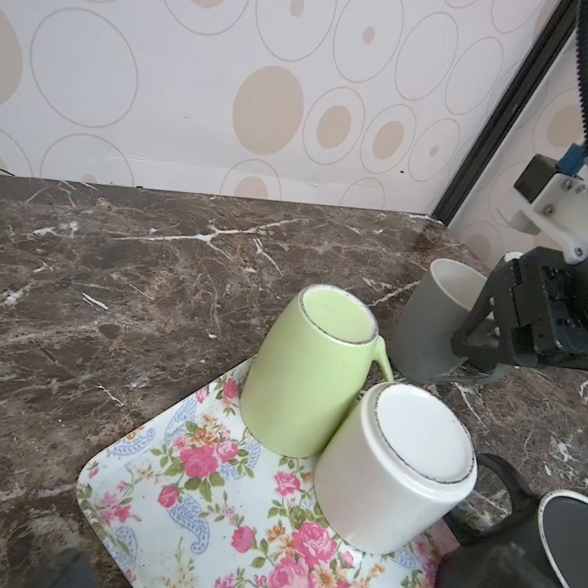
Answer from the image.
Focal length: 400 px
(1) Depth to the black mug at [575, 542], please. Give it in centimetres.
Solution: Around 21.5 centimetres.
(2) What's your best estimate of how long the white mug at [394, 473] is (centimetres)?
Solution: It measures roughly 10.8 centimetres.
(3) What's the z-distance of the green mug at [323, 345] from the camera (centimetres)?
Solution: 24.3 centimetres.
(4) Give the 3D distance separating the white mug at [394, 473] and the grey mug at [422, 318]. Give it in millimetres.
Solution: Roughly 186 millimetres in a straight line.
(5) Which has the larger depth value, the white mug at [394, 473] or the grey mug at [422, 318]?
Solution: The grey mug is more distant.
